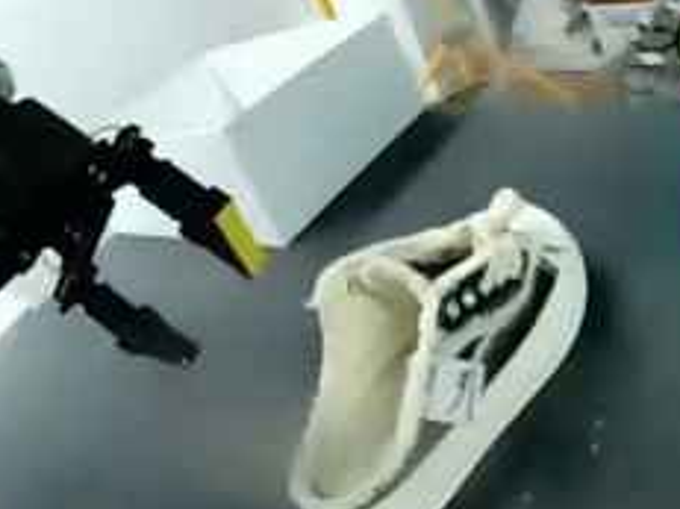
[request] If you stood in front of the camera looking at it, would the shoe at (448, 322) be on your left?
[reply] Yes.
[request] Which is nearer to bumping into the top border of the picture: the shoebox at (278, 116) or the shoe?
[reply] The shoebox.
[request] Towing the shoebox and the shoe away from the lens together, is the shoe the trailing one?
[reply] Yes.
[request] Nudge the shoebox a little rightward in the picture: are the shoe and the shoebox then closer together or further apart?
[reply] Closer together.
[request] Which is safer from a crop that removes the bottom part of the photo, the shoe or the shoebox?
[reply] The shoebox.
